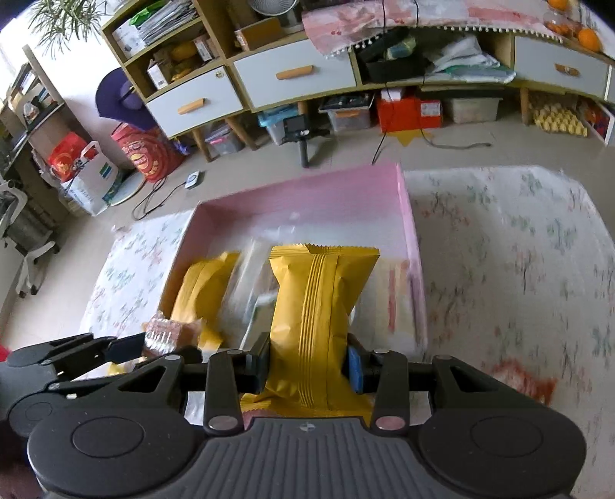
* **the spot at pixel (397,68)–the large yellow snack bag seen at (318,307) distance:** 88 centimeters
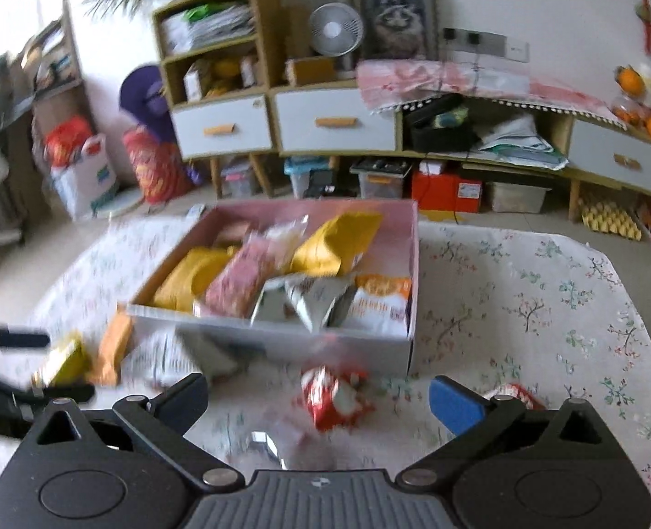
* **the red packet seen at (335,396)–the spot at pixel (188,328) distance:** 14 centimeters
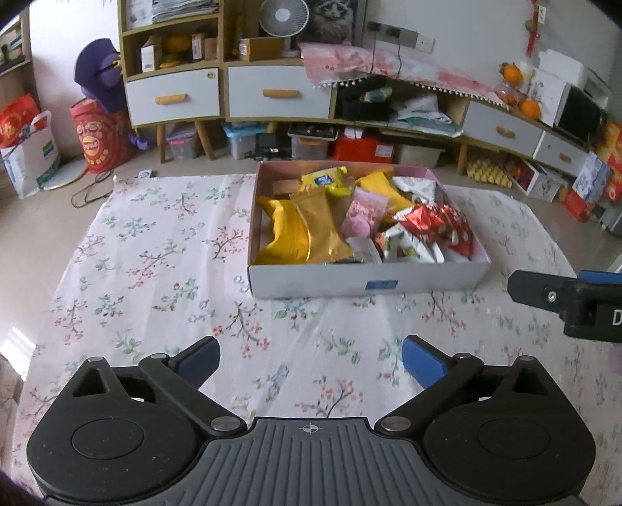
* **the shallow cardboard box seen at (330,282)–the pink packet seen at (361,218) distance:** 8 centimeters
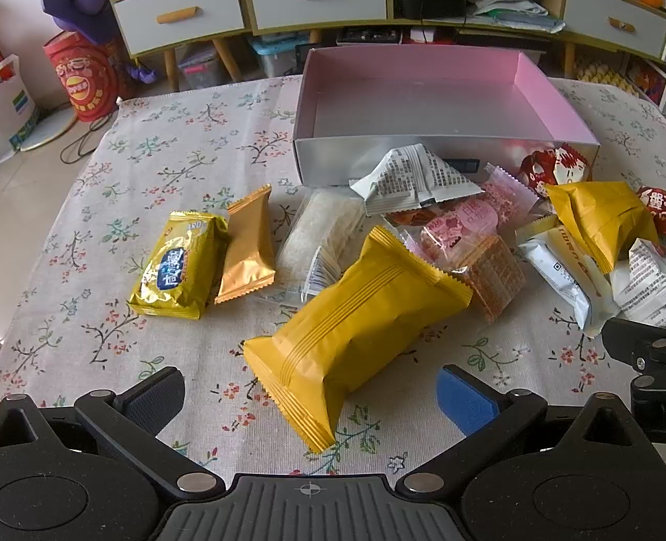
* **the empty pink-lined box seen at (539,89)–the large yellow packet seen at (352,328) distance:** 34 centimeters
